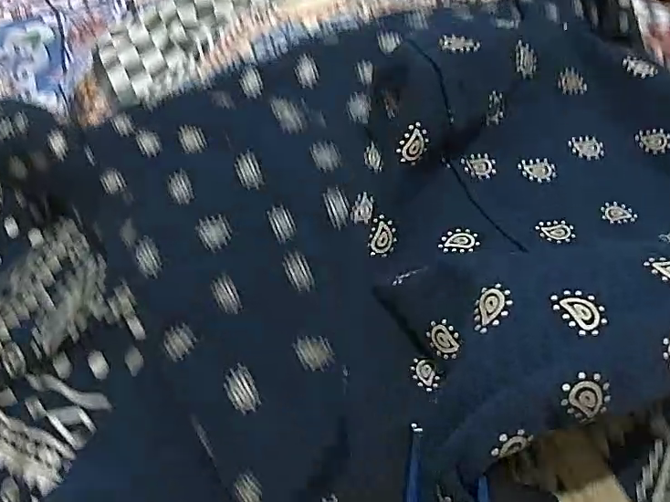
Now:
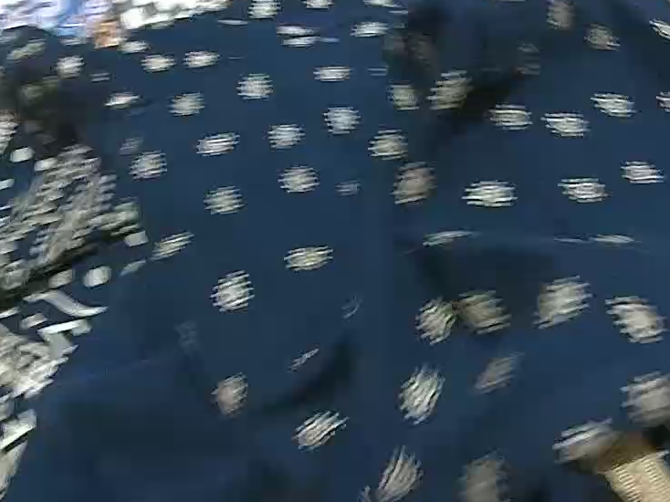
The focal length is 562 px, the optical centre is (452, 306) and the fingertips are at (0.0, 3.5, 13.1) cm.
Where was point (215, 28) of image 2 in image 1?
[209, 110]
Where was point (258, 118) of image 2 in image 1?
[255, 208]
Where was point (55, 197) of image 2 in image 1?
[49, 277]
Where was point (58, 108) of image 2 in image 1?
[47, 183]
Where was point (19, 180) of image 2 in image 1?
[11, 254]
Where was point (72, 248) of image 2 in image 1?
[71, 333]
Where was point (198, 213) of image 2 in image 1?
[199, 308]
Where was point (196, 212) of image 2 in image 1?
[197, 307]
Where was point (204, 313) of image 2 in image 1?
[210, 411]
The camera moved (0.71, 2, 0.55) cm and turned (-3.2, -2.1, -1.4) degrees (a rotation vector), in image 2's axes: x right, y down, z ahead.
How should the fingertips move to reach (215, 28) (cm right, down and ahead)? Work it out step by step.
In image 1: (209, 110)
Lens distortion: too large to triangulate
Estimated depth ≈ 20.5 cm
Right of the camera ≈ -10.2 cm
Down from the camera ≈ -12.0 cm
From the fingertips = (right, down, depth) - fingertips = (-10.2, -12.0, 20.5) - (0.0, 3.5, 13.1) = (-10.2, -15.5, 7.4) cm
Between the fingers? no
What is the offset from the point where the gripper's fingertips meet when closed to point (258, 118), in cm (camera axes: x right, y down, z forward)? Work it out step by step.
In image 1: (255, 208)
Lens distortion: too large to triangulate
Estimated depth ≈ 18.7 cm
Right of the camera ≈ -7.0 cm
Down from the camera ≈ -6.8 cm
From the fingertips = (right, down, depth) - fingertips = (-7.0, -6.8, 18.7) - (0.0, 3.5, 13.1) = (-7.0, -10.3, 5.6) cm
Between the fingers? no
